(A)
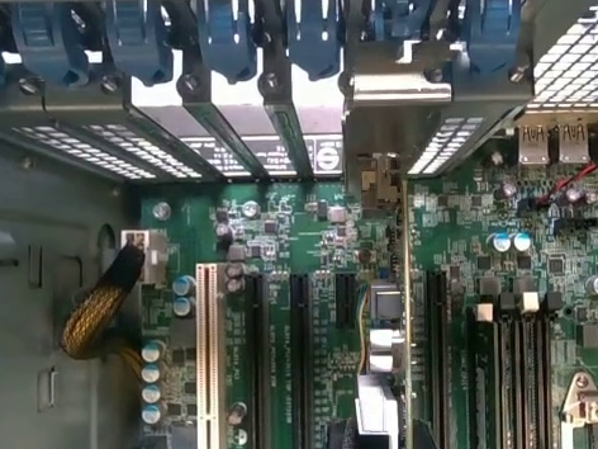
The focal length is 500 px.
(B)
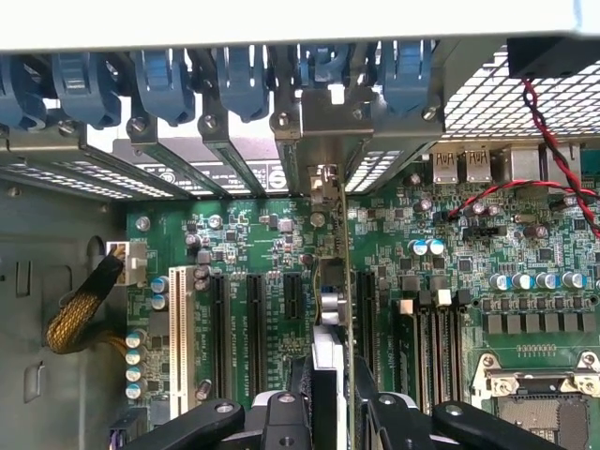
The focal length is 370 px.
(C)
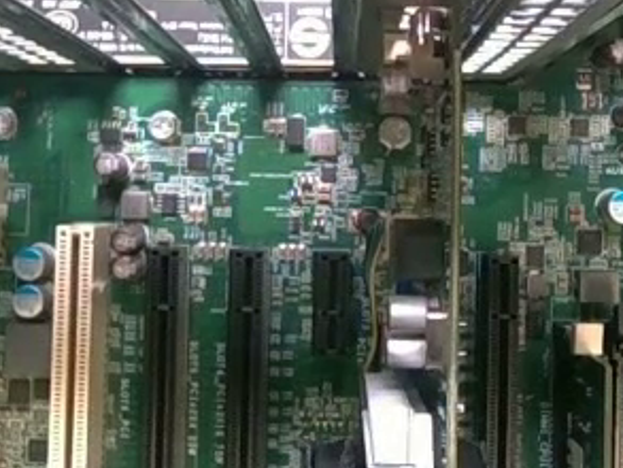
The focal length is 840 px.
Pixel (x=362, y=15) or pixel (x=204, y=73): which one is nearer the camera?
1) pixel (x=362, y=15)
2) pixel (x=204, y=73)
1
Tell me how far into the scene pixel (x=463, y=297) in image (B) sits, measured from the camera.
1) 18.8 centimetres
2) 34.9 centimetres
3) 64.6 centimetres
1
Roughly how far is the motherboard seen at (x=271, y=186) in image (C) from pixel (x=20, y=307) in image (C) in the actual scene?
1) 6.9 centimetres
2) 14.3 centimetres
1
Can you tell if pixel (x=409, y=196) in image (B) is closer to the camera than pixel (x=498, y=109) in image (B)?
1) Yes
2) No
2
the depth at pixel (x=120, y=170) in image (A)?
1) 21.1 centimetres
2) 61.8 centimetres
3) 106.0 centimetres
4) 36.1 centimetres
1
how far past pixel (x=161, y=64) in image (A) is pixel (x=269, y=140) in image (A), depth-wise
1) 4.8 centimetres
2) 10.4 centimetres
1
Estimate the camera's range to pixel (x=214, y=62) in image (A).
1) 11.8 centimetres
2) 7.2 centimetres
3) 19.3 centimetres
1
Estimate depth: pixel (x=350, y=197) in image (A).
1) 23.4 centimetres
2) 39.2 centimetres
1
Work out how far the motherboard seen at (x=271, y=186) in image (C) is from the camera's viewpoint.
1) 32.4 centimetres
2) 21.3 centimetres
2
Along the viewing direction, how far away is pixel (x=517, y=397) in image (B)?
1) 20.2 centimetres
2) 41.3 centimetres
1
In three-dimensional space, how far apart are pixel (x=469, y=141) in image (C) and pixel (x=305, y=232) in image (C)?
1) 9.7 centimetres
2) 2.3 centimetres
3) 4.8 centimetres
3
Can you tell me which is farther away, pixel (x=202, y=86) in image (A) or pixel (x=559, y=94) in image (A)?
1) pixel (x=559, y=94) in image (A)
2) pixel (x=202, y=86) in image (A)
1
